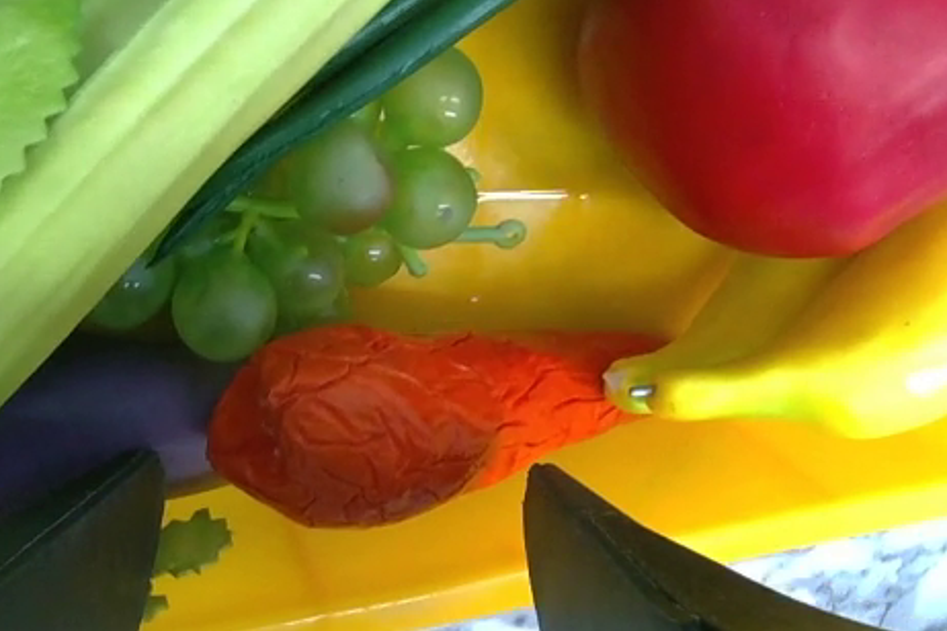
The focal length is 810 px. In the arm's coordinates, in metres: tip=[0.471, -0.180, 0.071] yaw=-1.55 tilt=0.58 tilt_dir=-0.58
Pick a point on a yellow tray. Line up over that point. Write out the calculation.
Yellow tray: at (271, 603)
Where the gripper would land: (336, 483)
Offset right in the image: about -0.015 m
Offset up in the image: about -0.017 m
Image right, in the arm's axes = (cos(yaw), sin(yaw)) = (cos(-1.55), sin(-1.55)) = (0.021, -1.000)
Image up, in the arm's axes = (-sin(yaw), cos(yaw)) = (1.000, 0.021)
Move = offset right * image right + offset up * image up = -0.015 * (0.021, -1.000) + (-0.017) * (1.000, 0.021) = (-0.017, 0.015) m
Target = tip + move = (0.471, -0.180) + (-0.017, 0.015) = (0.454, -0.165) m
Length of the move = sqrt((-0.017)^2 + 0.015^2) = 0.023 m
Lined up to begin with (within 0.02 m)? 0.023 >= 0.02, so no
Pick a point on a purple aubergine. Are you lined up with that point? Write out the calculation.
Purple aubergine: at (107, 398)
Where the gripper would land: (336, 483)
Offset right in the image: about -0.038 m
Offset up in the image: about 0.021 m
Image right, in the arm's axes = (cos(yaw), sin(yaw)) = (cos(-1.55), sin(-1.55)) = (0.021, -1.000)
Image up, in the arm's axes = (-sin(yaw), cos(yaw)) = (1.000, 0.021)
Move = offset right * image right + offset up * image up = -0.038 * (0.021, -1.000) + 0.021 * (1.000, 0.021) = (0.020, 0.038) m
Target = tip + move = (0.471, -0.180) + (0.020, 0.038) = (0.491, -0.142) m
Length of the move = sqrt(0.020^2 + 0.038^2) = 0.043 m
Lined up (within 0.02 m)? 0.043 >= 0.02, so no
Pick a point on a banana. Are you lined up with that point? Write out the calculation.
Banana: at (909, 330)
Where the gripper would land: (336, 483)
Offset right in the image: about 0.096 m
Offset up in the image: about 0.028 m
Image right, in the arm's axes = (cos(yaw), sin(yaw)) = (cos(-1.55), sin(-1.55)) = (0.021, -1.000)
Image up, in the arm's axes = (-sin(yaw), cos(yaw)) = (1.000, 0.021)
Move = offset right * image right + offset up * image up = 0.096 * (0.021, -1.000) + 0.028 * (1.000, 0.021) = (0.030, -0.095) m
Target = tip + move = (0.471, -0.180) + (0.030, -0.095) = (0.501, -0.275) m
Length of the move = sqrt(0.030^2 + (-0.095)^2) = 0.100 m
Lined up (within 0.02 m)? 0.100 >= 0.02, so no
